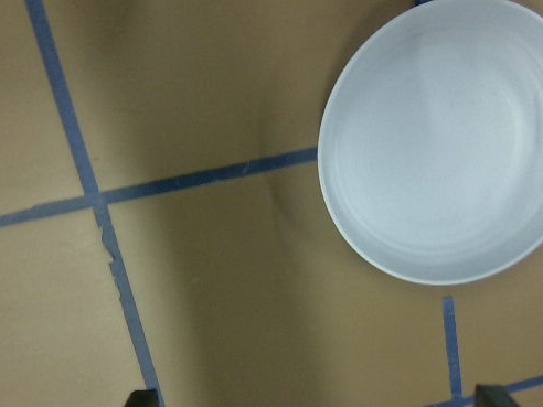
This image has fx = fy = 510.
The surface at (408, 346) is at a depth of 41.3 cm.
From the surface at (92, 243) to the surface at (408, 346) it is 25.9 cm.
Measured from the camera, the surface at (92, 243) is 35.5 cm away.
